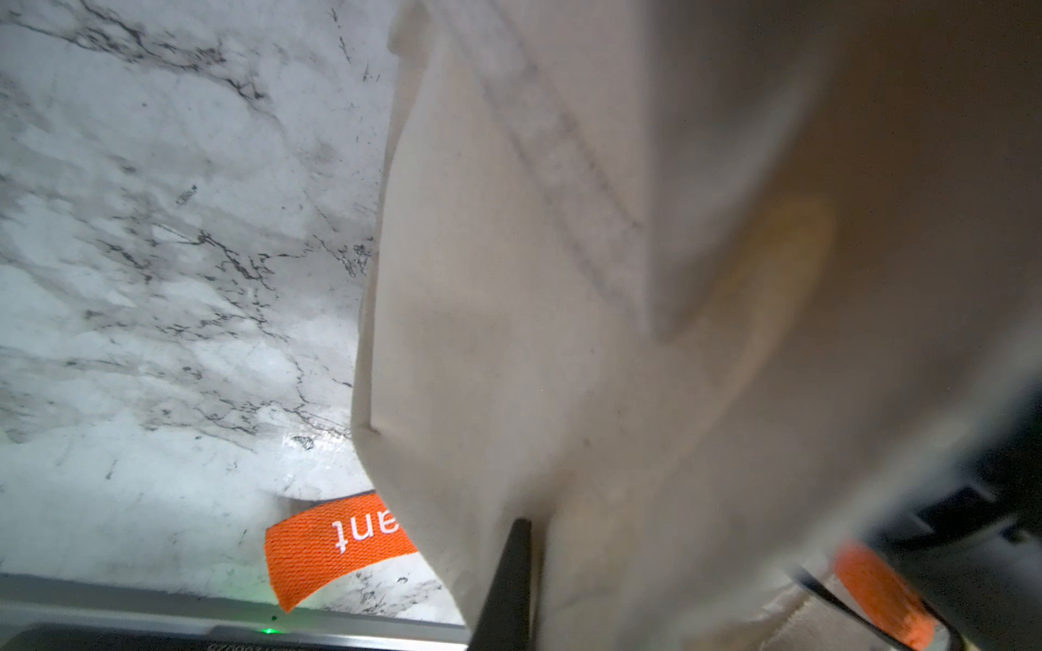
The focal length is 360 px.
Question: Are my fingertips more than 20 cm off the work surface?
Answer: nope

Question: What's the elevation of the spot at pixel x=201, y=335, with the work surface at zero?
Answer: It's 0 cm up.

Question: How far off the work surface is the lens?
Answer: The camera is at 20 cm.

